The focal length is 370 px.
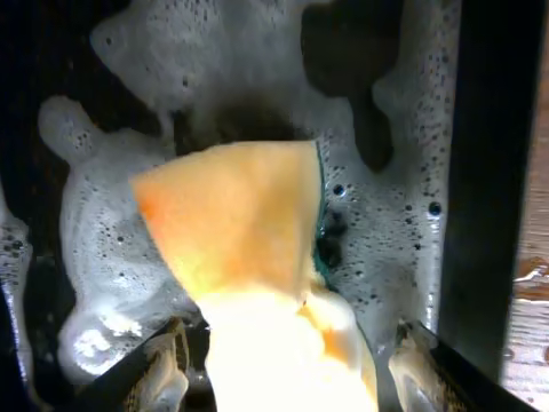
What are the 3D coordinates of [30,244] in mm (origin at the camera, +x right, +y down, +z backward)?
(-95, 15, -149)

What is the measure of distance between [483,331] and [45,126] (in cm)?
17.9

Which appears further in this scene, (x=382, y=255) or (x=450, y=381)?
(x=382, y=255)

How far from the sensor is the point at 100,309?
0.15 meters

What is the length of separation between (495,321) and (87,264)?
0.515ft

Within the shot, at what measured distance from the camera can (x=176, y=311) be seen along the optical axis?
148 millimetres

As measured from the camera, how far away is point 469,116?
0.12m

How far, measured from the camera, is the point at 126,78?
0.13 metres

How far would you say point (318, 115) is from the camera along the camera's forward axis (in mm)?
125

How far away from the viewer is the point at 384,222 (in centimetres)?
12.9

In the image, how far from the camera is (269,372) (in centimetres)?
9.8

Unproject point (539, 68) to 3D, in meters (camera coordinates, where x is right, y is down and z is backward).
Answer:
(0.086, -0.045, -0.115)

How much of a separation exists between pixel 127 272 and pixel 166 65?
0.08m

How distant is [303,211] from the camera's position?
0.318 ft

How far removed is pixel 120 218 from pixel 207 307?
0.214 ft

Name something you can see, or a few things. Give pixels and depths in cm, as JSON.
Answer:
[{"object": "sponge", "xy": [236, 218], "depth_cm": 9.2}, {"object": "small tray", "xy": [486, 172], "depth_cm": 12.2}]
